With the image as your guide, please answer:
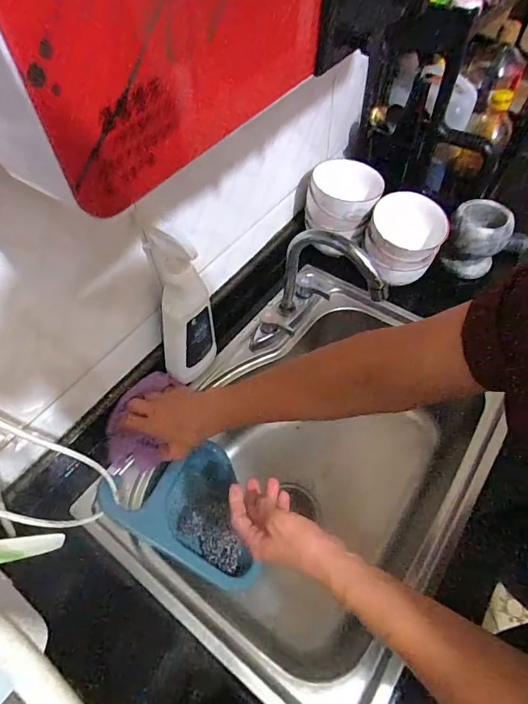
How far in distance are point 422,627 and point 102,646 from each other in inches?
13.17

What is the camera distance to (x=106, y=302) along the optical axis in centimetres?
52.3

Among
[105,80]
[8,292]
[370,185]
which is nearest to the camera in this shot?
[105,80]

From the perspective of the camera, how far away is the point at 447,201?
0.92 meters

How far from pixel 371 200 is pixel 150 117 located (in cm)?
56.6

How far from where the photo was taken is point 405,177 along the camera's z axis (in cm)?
86.3

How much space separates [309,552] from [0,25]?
419mm

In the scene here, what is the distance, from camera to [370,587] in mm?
370

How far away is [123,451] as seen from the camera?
0.58 m

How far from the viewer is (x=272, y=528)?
1.377 feet

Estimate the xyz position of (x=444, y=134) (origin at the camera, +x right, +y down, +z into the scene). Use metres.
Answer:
(0.331, -0.398, 0.755)

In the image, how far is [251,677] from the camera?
1.461 feet

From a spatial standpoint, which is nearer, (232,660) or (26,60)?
(26,60)

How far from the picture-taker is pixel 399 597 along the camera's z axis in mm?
366

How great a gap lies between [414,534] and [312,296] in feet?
1.36

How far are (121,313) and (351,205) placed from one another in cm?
41.0

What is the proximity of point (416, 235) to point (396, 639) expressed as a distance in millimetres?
600

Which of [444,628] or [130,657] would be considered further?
[130,657]

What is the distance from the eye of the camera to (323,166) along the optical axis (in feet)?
2.34

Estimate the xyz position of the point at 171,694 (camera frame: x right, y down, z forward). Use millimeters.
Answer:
(-97, 360, 435)

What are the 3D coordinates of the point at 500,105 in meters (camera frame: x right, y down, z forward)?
(0.409, -0.426, 0.714)

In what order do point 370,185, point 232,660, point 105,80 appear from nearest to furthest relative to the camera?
point 105,80
point 232,660
point 370,185
